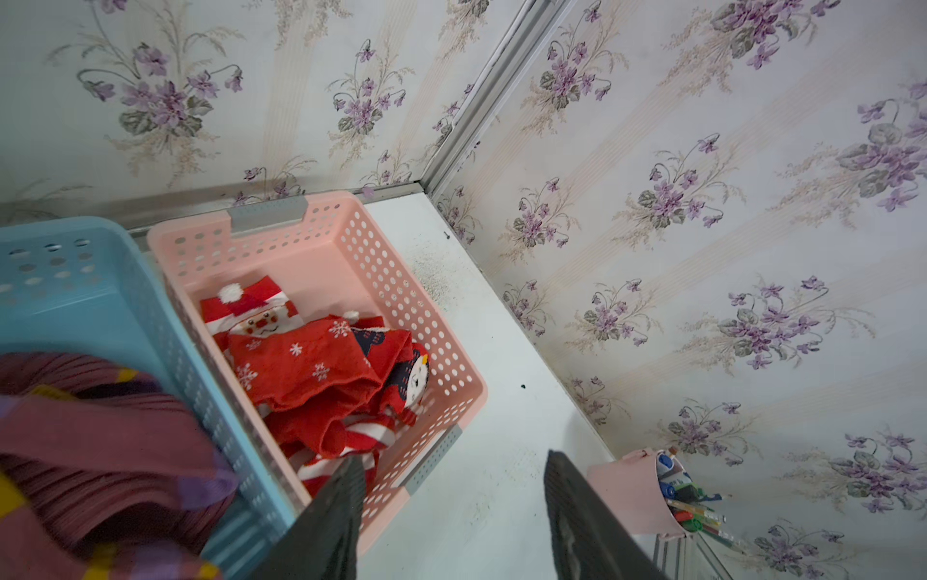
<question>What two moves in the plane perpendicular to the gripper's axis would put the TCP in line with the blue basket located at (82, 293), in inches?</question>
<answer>12.6 inches to the left; 1.7 inches down</answer>
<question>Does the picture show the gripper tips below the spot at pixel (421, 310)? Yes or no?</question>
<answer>Yes</answer>
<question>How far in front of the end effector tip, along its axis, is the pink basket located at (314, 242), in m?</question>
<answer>About 0.348 metres</answer>
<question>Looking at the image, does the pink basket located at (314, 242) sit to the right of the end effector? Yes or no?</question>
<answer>No</answer>
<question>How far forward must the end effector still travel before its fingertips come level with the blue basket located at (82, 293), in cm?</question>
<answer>About 18.2 centimetres</answer>
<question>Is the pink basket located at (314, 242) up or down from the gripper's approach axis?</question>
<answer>Down</answer>
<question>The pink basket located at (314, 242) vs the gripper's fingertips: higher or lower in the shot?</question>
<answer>Higher</answer>
